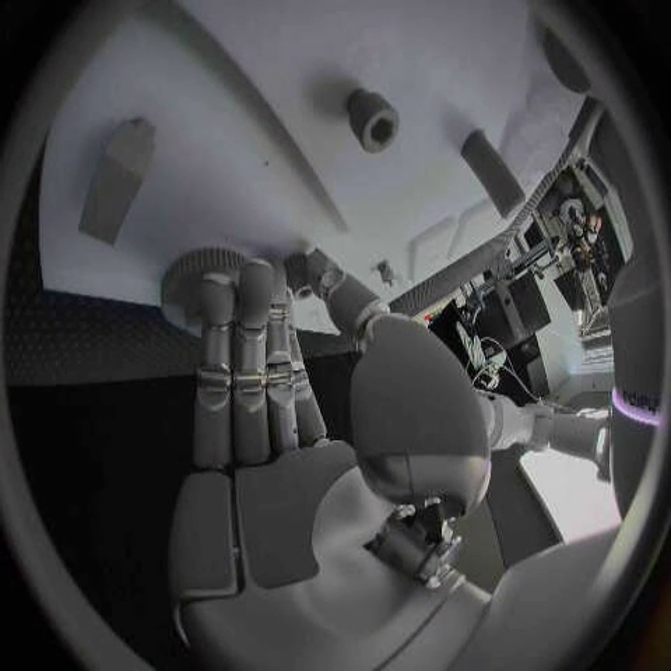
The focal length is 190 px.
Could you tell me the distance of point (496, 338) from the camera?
0.90 m

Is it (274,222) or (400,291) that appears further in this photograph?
(400,291)

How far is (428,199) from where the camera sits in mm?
110

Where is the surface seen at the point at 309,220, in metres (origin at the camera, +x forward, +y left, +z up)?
(0.099, 0.011, 0.052)

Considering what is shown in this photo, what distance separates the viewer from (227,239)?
8.5 centimetres

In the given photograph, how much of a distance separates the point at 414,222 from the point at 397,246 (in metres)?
0.03

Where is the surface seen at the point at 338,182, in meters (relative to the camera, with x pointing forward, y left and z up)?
(0.078, -0.004, 0.058)

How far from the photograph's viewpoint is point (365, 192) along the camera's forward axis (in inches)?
3.50

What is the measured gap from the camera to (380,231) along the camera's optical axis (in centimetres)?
13.2

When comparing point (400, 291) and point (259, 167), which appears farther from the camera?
point (400, 291)

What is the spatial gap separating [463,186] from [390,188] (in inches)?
3.08

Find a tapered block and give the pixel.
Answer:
(118, 174)

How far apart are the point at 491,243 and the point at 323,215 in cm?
40.6

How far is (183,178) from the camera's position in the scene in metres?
0.05

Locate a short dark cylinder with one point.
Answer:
(491, 155)

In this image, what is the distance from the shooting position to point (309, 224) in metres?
0.10

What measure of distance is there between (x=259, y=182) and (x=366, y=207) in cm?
6.2

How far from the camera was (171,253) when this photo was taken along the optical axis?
0.07m

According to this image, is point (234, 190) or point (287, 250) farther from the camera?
point (287, 250)
